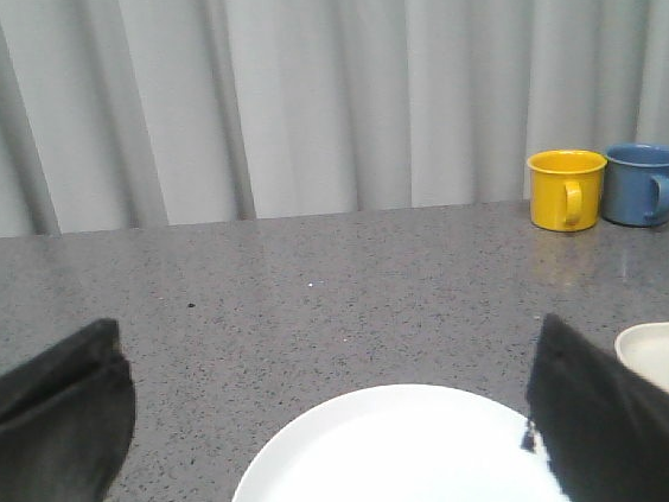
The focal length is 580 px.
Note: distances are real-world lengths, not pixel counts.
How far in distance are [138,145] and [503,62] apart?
445mm

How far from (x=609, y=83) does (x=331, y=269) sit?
38.0cm

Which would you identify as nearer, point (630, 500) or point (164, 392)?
point (630, 500)

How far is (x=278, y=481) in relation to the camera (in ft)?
1.120

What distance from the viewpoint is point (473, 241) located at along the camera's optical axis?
613 millimetres

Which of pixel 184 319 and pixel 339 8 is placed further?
pixel 339 8

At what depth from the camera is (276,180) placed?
71.7 centimetres

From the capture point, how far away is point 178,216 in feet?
2.453

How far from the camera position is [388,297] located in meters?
0.527

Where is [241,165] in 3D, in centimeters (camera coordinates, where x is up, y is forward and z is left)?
(10.8, 73.5, 11.8)

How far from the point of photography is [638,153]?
2.014 ft

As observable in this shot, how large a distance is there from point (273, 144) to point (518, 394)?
0.425m

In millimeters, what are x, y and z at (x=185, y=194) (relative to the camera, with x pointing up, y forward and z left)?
(72, 734, 188)

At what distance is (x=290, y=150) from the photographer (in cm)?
69.9

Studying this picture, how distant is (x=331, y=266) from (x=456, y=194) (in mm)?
206

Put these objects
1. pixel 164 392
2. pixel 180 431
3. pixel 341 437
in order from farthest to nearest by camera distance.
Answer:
pixel 164 392 → pixel 180 431 → pixel 341 437

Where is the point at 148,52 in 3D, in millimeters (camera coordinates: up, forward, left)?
(225, 660, 211)

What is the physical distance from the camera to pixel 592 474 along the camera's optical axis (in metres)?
0.085

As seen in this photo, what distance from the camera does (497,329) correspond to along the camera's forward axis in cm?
46.4

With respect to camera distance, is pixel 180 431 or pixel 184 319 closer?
pixel 180 431

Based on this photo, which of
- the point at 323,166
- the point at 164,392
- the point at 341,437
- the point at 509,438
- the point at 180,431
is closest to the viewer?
the point at 509,438

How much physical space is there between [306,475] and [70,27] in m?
0.566

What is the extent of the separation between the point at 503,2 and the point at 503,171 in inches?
7.46
